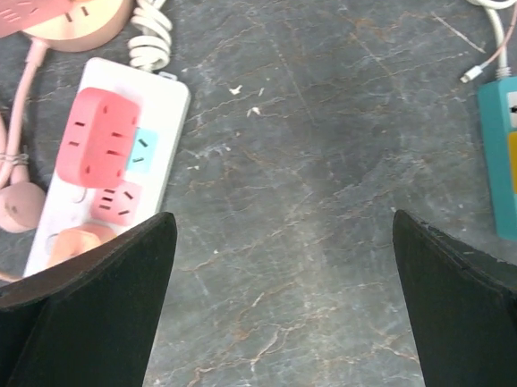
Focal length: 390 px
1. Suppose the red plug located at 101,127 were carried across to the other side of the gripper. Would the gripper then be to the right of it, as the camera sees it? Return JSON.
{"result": "no"}
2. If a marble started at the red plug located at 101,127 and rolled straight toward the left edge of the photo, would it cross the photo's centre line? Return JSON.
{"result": "no"}
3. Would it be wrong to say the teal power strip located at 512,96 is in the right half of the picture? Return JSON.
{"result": "no"}
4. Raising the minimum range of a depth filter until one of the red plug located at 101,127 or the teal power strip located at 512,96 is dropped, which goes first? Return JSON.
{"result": "the red plug"}
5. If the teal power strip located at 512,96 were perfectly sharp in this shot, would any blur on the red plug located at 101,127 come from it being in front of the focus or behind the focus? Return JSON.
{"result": "in front of the focus"}
